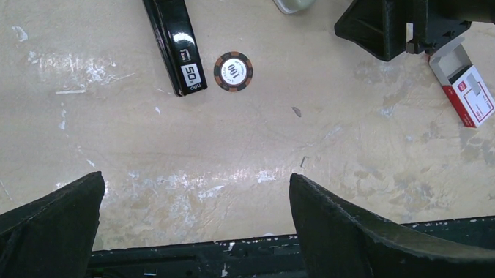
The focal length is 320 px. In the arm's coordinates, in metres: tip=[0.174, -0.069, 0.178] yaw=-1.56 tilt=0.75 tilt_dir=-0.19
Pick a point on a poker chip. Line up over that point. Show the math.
Poker chip: at (233, 70)
Going straight down, the gripper lands at: (172, 132)
Offset right in the image ~ 0.061 m
Offset up in the image ~ 0.062 m
Image right, in the arm's axes = (cos(yaw), sin(yaw)) = (cos(-1.56), sin(-1.56)) = (0.011, -1.000)
Image up, in the arm's axes = (-sin(yaw), cos(yaw)) = (1.000, 0.011)
Move = offset right * image right + offset up * image up = 0.061 * (0.011, -1.000) + 0.062 * (1.000, 0.011) = (0.063, -0.060) m
New position = tip + move = (0.174, -0.069) + (0.063, -0.060) = (0.237, -0.129) m
Distance to move = sqrt(0.063**2 + (-0.060)**2) = 0.087 m
Already lined up (within 0.02 m)? 0.087 >= 0.02, so no
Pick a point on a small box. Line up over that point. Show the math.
Small box: at (463, 86)
Going straight down, the gripper lands at: (172, 132)
Offset right in the image ~ 0.334 m
Offset up in the image ~ 0.048 m
Image right, in the arm's axes = (cos(yaw), sin(yaw)) = (cos(-1.56), sin(-1.56)) = (0.011, -1.000)
Image up, in the arm's axes = (-sin(yaw), cos(yaw)) = (1.000, 0.011)
Move = offset right * image right + offset up * image up = 0.334 * (0.011, -1.000) + 0.048 * (1.000, 0.011) = (0.052, -0.333) m
New position = tip + move = (0.174, -0.069) + (0.052, -0.333) = (0.226, -0.402) m
Distance to move = sqrt(0.052**2 + (-0.333)**2) = 0.337 m
Already lined up (within 0.02 m)? 0.337 >= 0.02, so no
